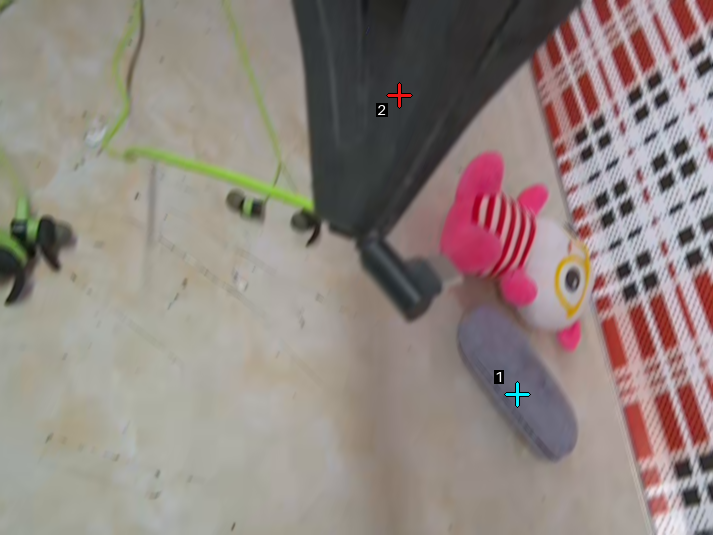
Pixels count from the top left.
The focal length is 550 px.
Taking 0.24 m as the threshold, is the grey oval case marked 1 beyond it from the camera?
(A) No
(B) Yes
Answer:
B
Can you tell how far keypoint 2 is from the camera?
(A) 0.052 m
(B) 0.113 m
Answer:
B
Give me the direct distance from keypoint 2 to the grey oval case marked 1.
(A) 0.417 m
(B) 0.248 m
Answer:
A
